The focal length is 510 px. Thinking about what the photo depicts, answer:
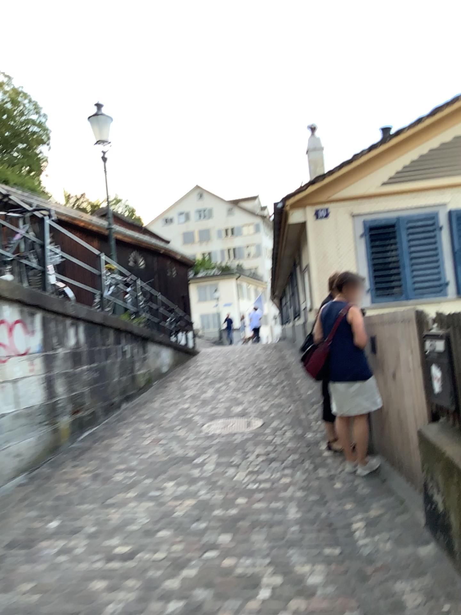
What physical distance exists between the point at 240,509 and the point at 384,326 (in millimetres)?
1651

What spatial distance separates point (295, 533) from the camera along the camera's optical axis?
307 centimetres

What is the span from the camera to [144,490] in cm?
395

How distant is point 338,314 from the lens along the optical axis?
4.06 metres

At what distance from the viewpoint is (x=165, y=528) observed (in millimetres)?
3240

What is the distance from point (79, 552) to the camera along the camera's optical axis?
2982 mm

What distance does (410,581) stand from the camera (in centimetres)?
243

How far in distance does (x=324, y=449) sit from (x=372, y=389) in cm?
88

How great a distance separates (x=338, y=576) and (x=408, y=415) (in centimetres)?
103

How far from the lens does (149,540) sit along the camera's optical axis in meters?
3.08

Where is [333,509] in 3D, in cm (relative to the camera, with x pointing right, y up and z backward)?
(69, -137, -335)

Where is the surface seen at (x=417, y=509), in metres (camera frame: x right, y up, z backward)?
(1.15, -1.27, -3.10)

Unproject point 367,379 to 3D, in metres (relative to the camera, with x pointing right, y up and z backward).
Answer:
(1.09, -0.62, -4.05)

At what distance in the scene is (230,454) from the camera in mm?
4699

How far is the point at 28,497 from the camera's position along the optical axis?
12.9ft

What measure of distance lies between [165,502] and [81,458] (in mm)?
1581
